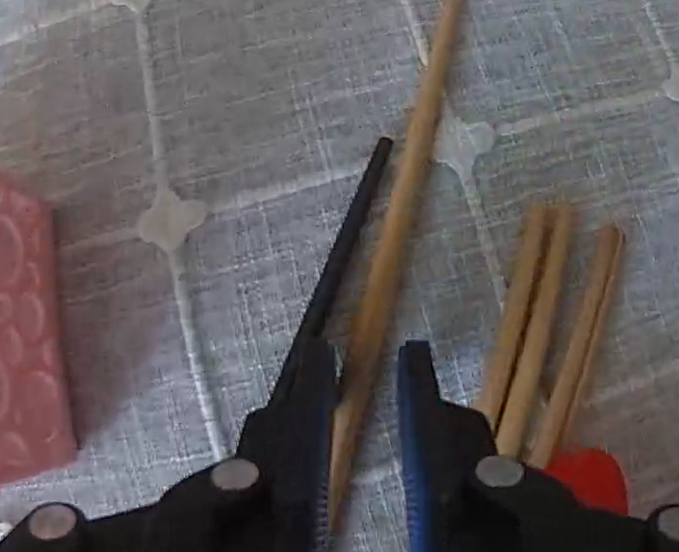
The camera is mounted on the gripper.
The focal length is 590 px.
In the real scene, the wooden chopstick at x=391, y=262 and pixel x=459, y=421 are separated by 5.1 cm, point to point.
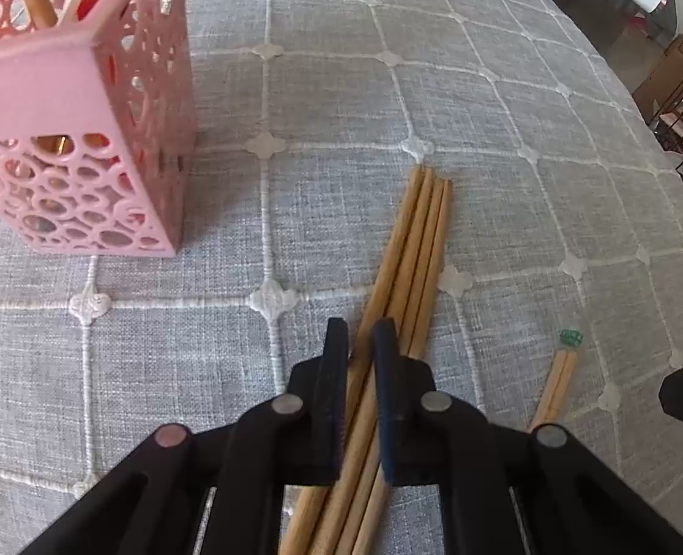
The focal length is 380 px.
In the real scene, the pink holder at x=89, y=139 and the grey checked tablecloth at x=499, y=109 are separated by 21.4 cm, point to point.
